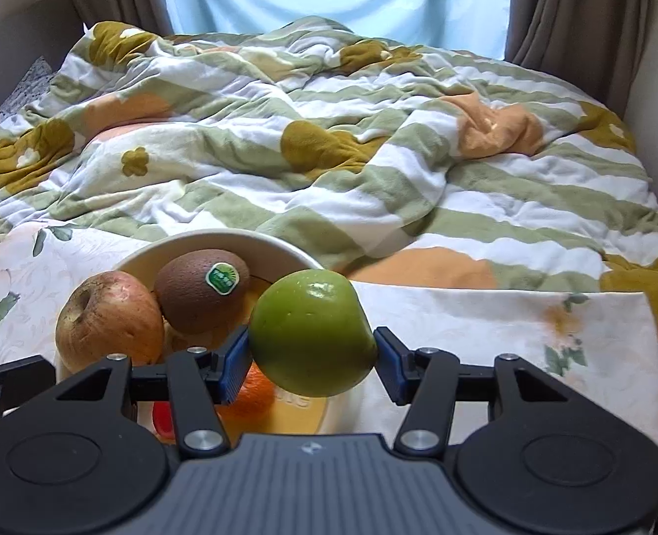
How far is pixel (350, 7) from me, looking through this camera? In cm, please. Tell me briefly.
Pixel (350, 7) sits 105.4 cm from the camera.
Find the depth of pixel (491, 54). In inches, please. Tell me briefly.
The depth of pixel (491, 54) is 42.3 in.
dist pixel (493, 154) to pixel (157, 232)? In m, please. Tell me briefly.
The distance of pixel (493, 154) from pixel (157, 232) is about 0.599 m.
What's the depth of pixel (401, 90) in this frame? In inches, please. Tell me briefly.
From where the picture was taken, pixel (401, 90) is about 29.5 in away.
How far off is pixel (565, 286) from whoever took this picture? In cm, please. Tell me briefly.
The depth of pixel (565, 286) is 37.8 cm.
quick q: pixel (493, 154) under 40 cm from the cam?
Nope.
